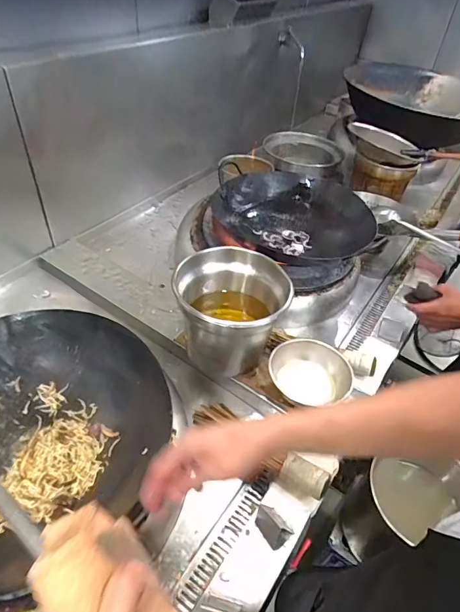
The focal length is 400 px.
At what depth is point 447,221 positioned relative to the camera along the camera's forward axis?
1.430 meters

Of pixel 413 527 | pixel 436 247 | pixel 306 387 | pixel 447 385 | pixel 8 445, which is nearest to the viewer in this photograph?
pixel 447 385

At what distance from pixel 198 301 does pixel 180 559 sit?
0.495 meters

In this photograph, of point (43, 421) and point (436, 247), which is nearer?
point (43, 421)

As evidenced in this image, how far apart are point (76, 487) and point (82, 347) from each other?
0.243 metres

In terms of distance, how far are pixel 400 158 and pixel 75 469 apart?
1.274 meters

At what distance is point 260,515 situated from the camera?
64.6 cm

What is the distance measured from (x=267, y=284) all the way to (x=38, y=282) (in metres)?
0.637

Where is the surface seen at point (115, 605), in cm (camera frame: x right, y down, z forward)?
(-7.5, 19.6, 26.2)

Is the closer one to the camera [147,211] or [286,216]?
[286,216]

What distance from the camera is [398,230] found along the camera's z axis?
1.248 meters

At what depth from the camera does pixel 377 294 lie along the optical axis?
46.82 inches

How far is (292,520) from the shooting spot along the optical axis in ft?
2.146

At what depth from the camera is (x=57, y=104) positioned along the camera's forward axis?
1.071 m

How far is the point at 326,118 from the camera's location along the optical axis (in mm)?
2112

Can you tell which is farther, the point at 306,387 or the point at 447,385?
the point at 306,387

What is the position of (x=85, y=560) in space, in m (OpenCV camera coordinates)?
(-0.097, 0.172, 0.270)

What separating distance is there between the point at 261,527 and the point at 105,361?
0.383 meters

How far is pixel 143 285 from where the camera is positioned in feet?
3.491

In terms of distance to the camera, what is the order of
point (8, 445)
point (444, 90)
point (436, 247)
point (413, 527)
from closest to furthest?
1. point (8, 445)
2. point (413, 527)
3. point (436, 247)
4. point (444, 90)

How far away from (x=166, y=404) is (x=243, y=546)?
255 millimetres

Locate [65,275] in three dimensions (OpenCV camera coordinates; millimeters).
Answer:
(-452, -83, 1099)

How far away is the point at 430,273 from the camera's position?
118.5 cm
